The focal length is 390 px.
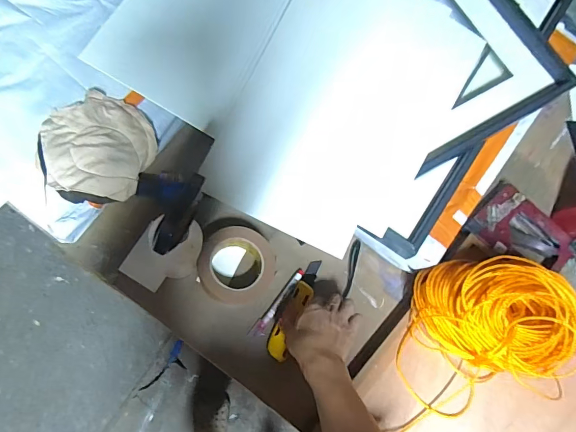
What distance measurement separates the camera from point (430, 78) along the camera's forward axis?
0.66 meters

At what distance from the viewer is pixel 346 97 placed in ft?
2.12

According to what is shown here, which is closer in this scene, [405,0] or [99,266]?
[99,266]

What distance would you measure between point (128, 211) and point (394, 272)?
453 millimetres

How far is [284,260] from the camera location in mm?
641

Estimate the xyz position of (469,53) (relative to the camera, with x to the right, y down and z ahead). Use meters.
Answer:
(0.270, -0.242, 0.683)

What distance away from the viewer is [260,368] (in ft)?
1.93

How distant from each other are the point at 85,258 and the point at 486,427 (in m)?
0.68

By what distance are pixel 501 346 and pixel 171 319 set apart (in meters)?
0.49

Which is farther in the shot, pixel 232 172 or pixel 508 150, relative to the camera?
pixel 508 150

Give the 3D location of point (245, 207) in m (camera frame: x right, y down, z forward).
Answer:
(-0.062, -0.008, 0.524)

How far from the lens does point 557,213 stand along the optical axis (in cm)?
77.7

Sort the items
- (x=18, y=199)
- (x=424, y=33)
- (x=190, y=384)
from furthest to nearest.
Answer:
(x=190, y=384) → (x=424, y=33) → (x=18, y=199)

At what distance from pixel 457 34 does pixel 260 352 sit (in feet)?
1.92

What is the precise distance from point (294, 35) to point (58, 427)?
129.1 cm

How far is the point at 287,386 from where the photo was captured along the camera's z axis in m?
0.58

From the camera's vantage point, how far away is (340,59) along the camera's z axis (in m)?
0.65

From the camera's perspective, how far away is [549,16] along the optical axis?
77.9cm

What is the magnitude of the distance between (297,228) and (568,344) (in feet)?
1.38

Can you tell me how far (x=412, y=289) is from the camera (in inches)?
24.96

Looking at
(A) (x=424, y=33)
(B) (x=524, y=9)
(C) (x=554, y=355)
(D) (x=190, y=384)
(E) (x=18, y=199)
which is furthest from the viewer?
(D) (x=190, y=384)

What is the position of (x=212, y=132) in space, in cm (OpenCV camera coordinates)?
(-10.8, -11.1, 54.4)

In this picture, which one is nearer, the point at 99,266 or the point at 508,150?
the point at 99,266
